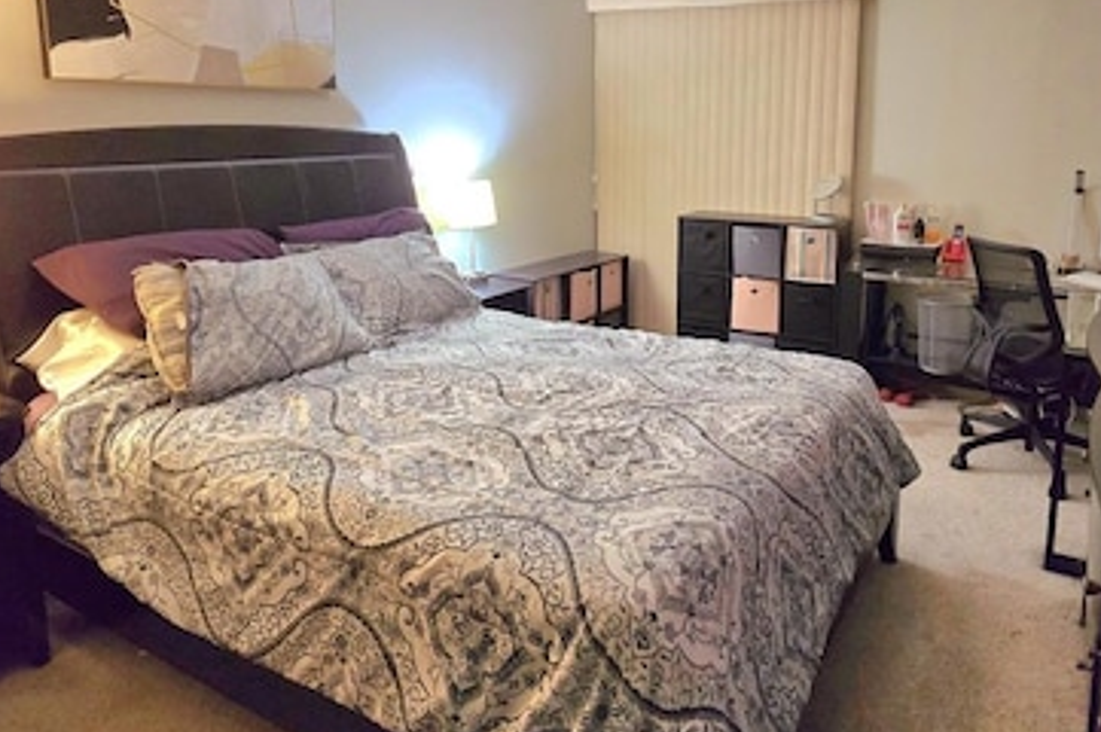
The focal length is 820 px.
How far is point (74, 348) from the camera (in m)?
2.285
